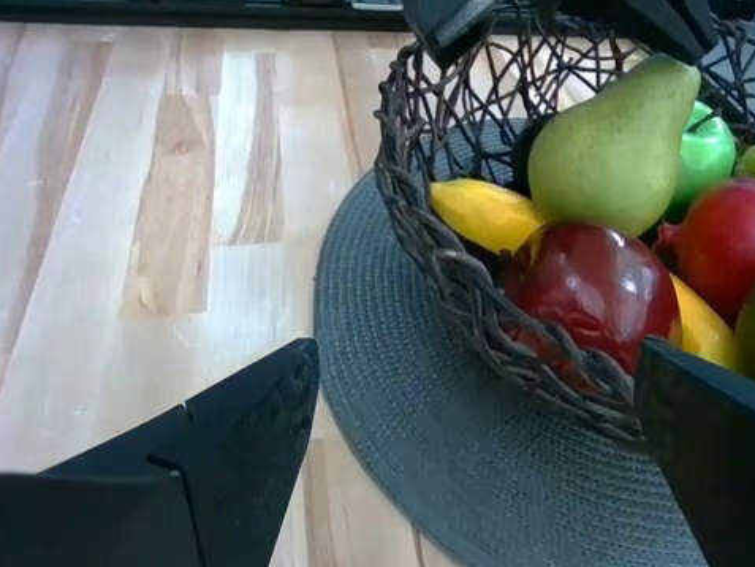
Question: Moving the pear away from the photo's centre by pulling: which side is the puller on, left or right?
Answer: right

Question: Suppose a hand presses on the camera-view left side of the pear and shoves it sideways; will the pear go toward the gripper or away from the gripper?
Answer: away from the gripper

